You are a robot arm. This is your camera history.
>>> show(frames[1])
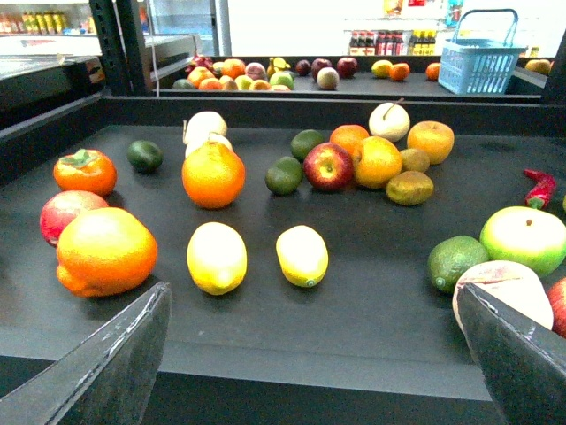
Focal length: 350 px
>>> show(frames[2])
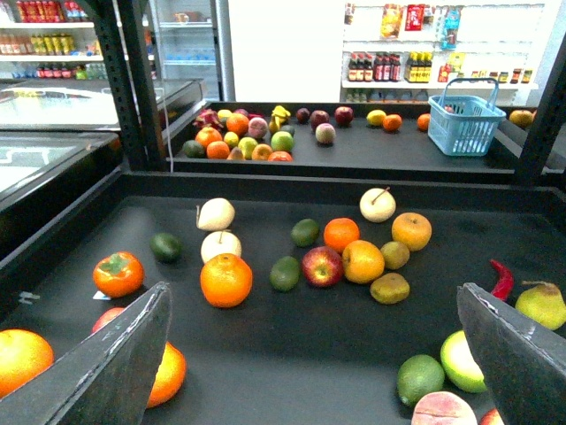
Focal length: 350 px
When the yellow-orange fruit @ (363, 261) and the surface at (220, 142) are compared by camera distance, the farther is the surface at (220, 142).
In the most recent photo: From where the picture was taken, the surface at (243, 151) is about 135.9 cm away.
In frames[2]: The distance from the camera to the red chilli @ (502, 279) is 71.1 cm.
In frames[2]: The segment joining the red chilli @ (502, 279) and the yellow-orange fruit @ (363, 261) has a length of 29.0 cm.
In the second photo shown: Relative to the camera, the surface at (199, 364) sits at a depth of 57.0 cm.
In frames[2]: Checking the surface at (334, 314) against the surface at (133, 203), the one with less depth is the surface at (334, 314).
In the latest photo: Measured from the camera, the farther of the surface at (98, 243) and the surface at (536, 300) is the surface at (98, 243).
